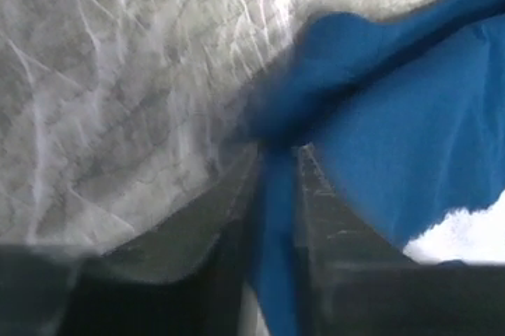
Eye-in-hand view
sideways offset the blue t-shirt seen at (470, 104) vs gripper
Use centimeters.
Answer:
7.7 centimeters right
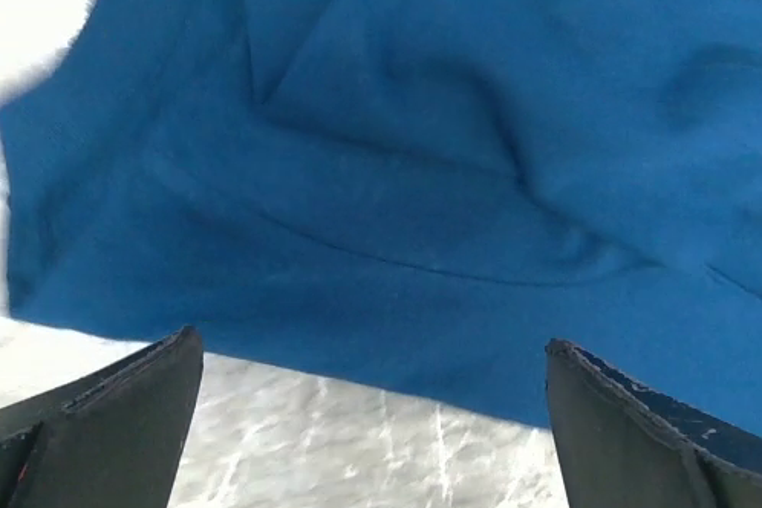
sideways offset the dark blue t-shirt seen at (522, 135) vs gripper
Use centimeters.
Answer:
5.1 centimeters right
